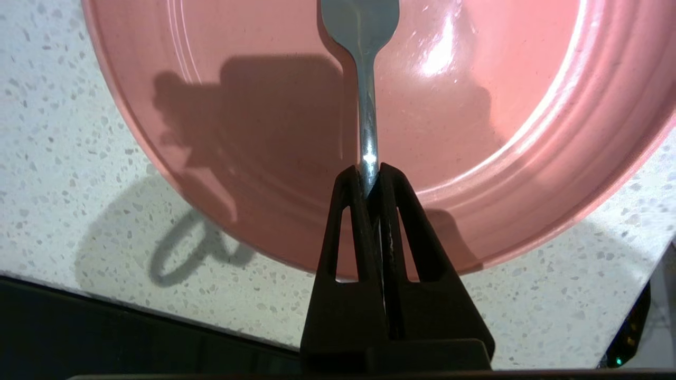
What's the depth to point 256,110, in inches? 6 in
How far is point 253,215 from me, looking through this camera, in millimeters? 140 mm
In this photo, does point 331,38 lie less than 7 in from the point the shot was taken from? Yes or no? yes
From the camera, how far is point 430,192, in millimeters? 143 mm
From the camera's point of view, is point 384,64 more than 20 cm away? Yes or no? no
